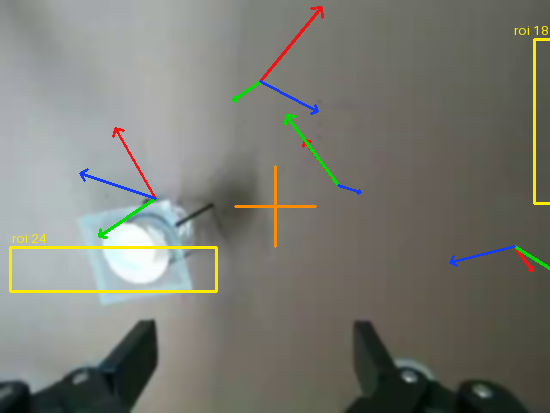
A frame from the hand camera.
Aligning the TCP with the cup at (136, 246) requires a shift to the left.
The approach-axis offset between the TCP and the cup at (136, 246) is twenty-six centimetres.
